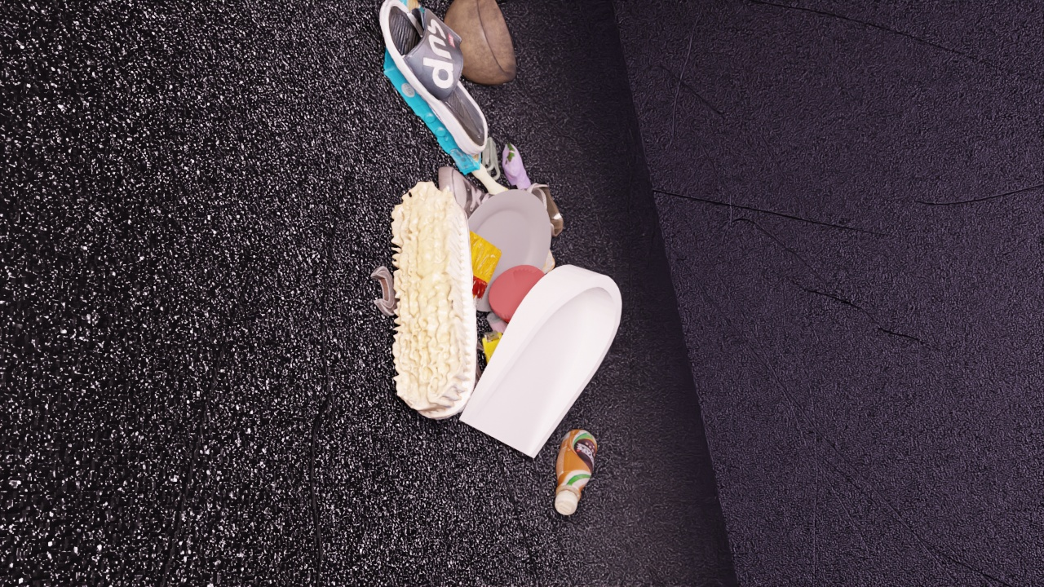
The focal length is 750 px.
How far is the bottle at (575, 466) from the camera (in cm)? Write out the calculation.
Edges: (581, 429), (565, 515)
Real span across the line of sight ≈ 13.9 cm
Span in pixels = √((581 - 565)² + (515 - 429)²) = 87 px
Distance from the camera = focal length · real span / span in pixels = 750 · 13.9 / 87 = 119.8 cm
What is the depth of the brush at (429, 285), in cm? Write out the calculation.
Edges: (431, 182), (431, 418)
Real span across the line of sight ≈ 26.0 cm
Span in pixels = 418 - 182 = 236 px
Distance from the camera = focal length · real span / span in pixels = 750 · 26.0 / 236 = 82.6 cm
